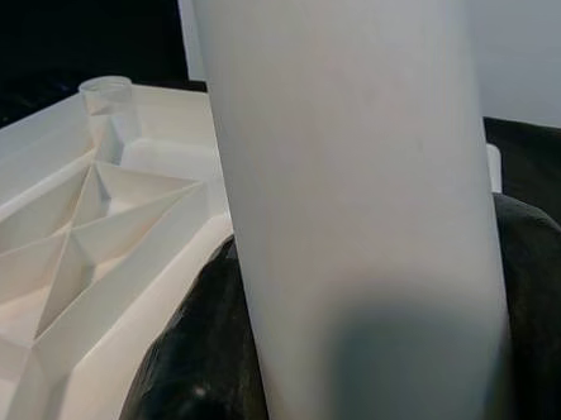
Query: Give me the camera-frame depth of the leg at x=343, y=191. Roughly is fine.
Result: Seen from the camera, the leg at x=343, y=191 lies at a depth of 6 cm.
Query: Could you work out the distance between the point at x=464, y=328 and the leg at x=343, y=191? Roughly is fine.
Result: Measured in 3D, the distance from the point at x=464, y=328 to the leg at x=343, y=191 is 2 cm.
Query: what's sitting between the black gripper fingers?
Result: A big smooth white cylinder is between them.
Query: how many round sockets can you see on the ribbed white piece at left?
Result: Just one
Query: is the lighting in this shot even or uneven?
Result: Uneven
